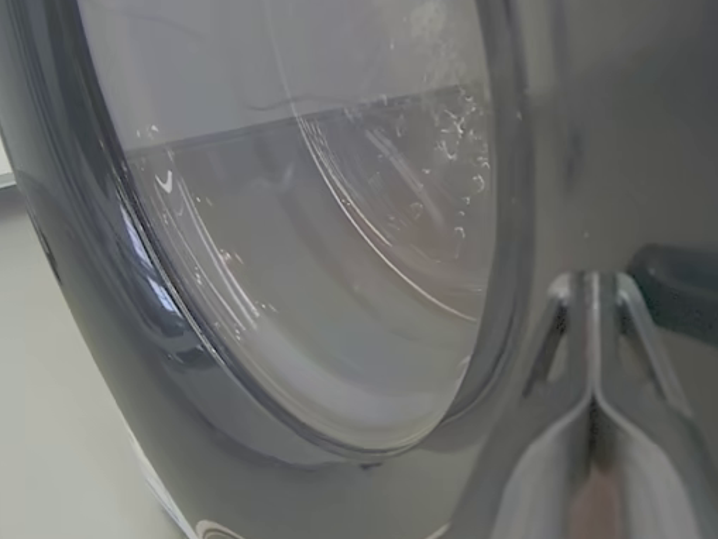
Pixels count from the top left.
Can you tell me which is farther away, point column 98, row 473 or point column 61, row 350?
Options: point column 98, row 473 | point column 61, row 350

point column 61, row 350

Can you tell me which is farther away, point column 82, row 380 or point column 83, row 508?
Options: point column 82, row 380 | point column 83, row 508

point column 82, row 380

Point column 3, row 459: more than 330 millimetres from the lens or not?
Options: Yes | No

Yes

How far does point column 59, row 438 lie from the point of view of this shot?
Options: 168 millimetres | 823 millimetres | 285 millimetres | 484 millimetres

823 millimetres

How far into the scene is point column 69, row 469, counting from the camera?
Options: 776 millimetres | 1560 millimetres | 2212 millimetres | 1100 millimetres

776 millimetres

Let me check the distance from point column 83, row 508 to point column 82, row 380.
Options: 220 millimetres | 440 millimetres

220 millimetres

